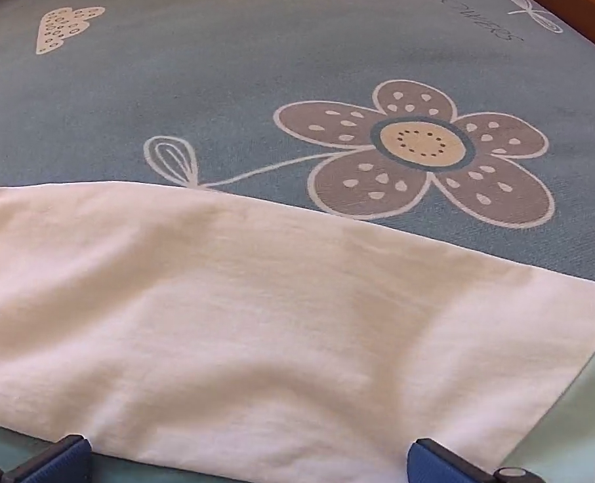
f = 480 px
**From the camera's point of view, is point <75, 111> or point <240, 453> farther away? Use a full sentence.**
Comparing point <75, 111> and point <240, 453>, the more distant object is point <75, 111>.

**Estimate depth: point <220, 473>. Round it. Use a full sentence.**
The z-distance from the camera to point <220, 473> is 12 centimetres.

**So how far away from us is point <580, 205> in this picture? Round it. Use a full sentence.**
Relative to the camera, point <580, 205> sits at a depth of 24 centimetres.

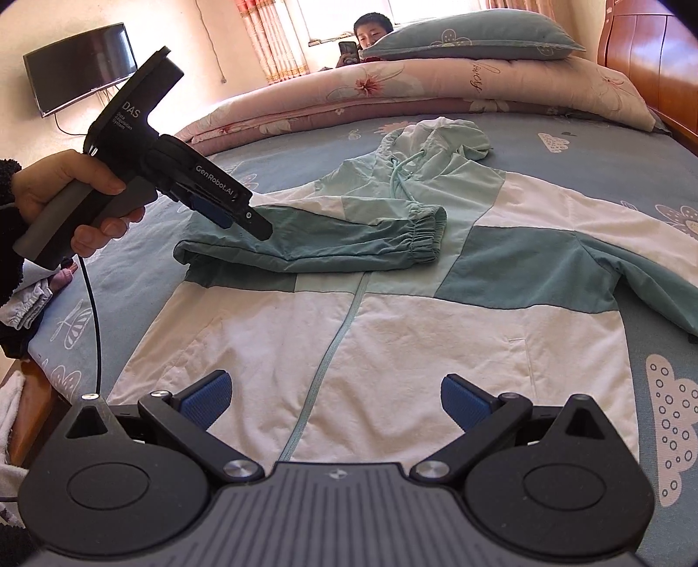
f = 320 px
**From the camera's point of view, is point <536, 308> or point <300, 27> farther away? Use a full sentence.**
Comparing point <536, 308> and point <300, 27>, the more distant object is point <300, 27>.

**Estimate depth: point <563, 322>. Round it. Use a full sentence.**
The z-distance from the camera to point <563, 322> is 23 centimetres.

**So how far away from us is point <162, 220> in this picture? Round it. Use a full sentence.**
Relative to the camera, point <162, 220> sits at a depth of 72 centimetres.

